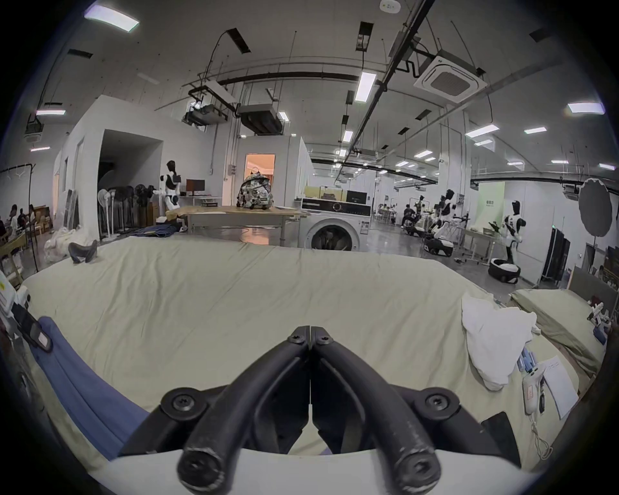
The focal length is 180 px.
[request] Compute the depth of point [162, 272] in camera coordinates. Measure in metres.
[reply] 0.505 m
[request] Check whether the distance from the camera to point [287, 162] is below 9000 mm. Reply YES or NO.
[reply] YES
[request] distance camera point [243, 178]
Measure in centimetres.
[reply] 616.9 cm
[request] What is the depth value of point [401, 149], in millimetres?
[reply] 7006 mm
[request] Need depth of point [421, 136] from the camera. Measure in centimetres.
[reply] 604.8 cm
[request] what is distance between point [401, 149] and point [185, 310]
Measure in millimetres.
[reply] 9330 mm
